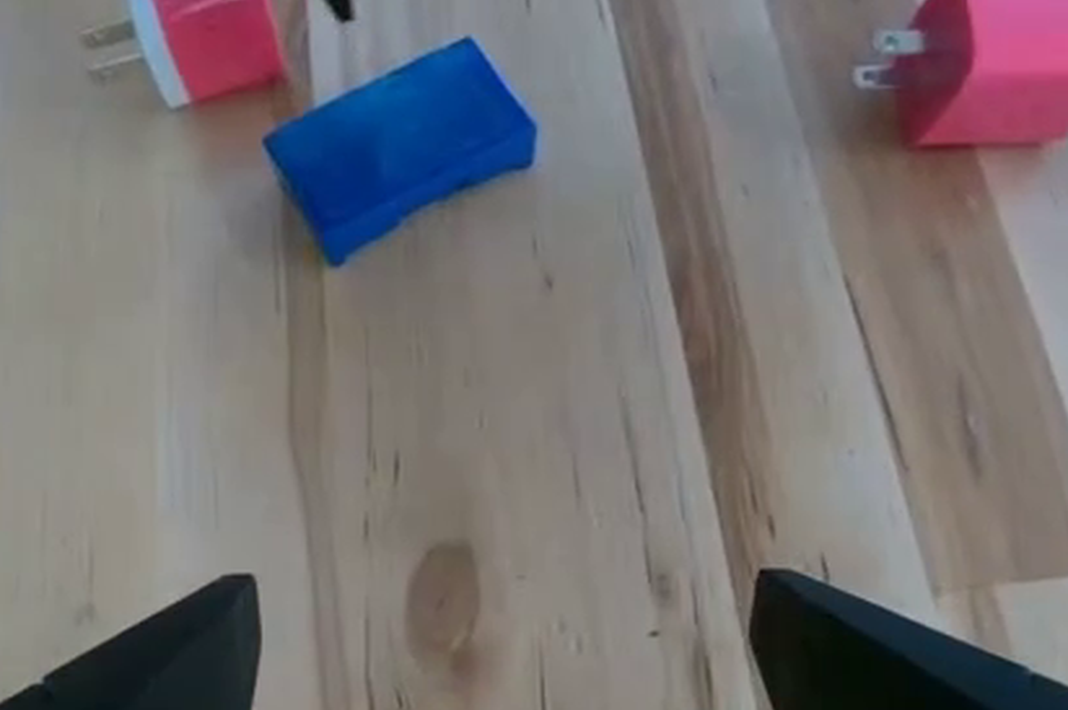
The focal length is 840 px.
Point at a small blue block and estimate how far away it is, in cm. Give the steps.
Pixel: (431, 130)
Edge pixels: (296, 202), (508, 93)
Apparent size = √((508 − 296)² + (202 − 93)²) = 238 px
Actual size ≈ 6.1 cm
Depth = focal length × actual size ÷ apparent size = 840 × 6.1 ÷ 238 = 21.5 cm
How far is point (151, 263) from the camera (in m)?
0.223
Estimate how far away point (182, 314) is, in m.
0.218
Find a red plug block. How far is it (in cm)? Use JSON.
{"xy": [1012, 60], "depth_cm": 19.5}
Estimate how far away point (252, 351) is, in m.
0.214
